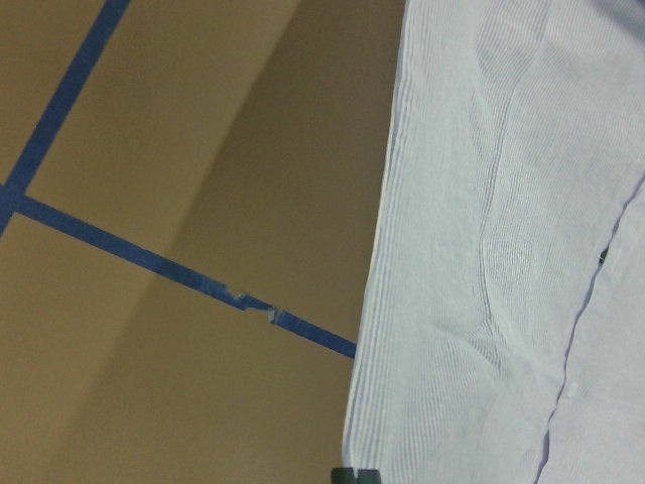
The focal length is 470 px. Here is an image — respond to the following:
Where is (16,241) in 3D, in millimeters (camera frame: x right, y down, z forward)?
(-157, -2, 239)

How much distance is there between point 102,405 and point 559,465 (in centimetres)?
30.5

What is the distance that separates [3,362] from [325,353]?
177 millimetres

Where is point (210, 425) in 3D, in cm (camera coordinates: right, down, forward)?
(-6.7, 10.7, 27.9)

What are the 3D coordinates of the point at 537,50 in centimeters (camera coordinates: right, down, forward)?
(14.4, -13.0, 31.5)

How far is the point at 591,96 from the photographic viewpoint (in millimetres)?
332

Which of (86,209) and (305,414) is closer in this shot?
(86,209)

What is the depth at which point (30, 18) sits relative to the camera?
0.759 feet

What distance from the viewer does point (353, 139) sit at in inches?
11.40

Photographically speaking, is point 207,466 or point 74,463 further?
point 207,466

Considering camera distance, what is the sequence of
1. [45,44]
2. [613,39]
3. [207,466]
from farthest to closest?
1. [613,39]
2. [207,466]
3. [45,44]

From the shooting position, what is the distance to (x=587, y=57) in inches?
12.93

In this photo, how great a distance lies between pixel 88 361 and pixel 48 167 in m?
0.105

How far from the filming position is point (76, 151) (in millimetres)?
246

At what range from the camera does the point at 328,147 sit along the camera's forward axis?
11.25 inches

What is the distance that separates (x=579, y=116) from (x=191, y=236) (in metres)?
0.277

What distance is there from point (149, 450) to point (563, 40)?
1.226ft

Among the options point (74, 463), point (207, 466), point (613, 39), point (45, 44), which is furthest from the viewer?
point (613, 39)

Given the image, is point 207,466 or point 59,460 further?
point 207,466

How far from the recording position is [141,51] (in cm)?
24.9

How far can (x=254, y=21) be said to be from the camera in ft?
0.867

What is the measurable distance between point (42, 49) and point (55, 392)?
0.585 ft

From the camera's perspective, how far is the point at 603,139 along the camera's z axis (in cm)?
33.7
